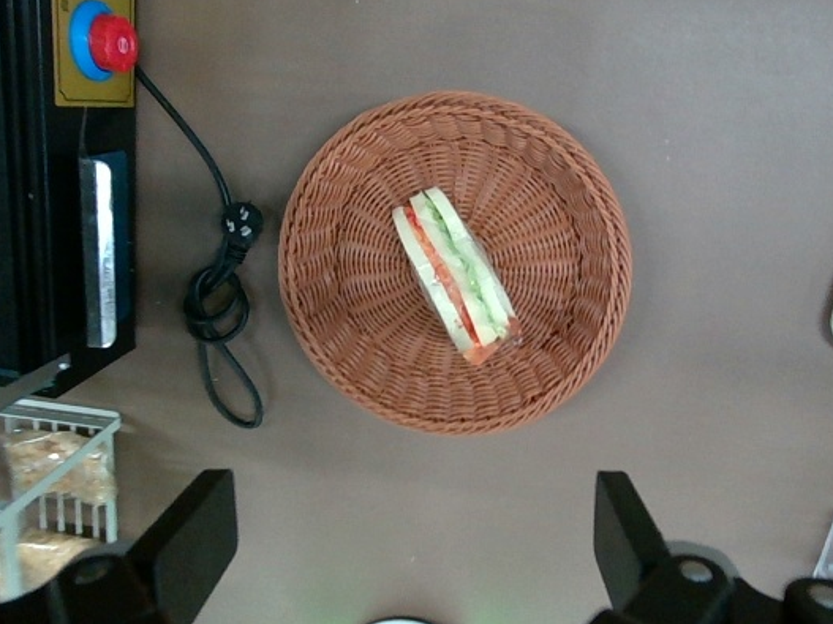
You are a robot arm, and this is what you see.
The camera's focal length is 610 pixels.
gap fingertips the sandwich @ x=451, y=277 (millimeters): 306
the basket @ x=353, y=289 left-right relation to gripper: left
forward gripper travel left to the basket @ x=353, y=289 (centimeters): 40.0
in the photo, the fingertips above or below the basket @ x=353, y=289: below
